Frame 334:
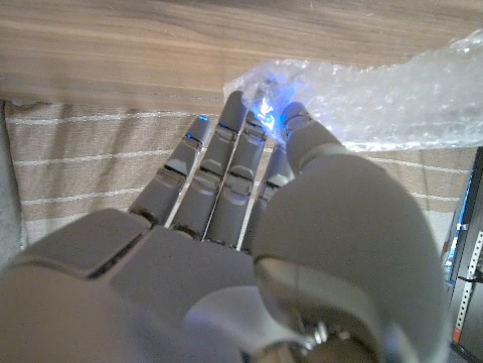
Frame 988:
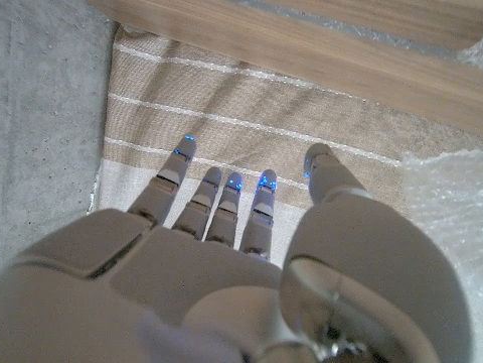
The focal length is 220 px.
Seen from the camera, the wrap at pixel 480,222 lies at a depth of 0.513 meters.
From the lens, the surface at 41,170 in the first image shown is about 0.657 meters away.
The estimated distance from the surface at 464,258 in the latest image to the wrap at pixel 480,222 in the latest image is 0.086 meters.
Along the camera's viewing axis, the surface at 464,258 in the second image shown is 0.533 meters out.
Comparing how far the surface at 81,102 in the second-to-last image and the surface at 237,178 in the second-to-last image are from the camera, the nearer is the surface at 237,178 in the second-to-last image.
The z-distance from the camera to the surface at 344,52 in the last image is 0.316 meters.
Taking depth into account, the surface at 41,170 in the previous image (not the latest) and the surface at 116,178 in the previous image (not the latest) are 0.208 meters apart.
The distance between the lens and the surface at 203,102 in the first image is 0.500 meters.
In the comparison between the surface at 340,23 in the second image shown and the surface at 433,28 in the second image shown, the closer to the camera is the surface at 433,28 in the second image shown.
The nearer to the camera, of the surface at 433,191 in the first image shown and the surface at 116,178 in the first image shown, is the surface at 116,178 in the first image shown.
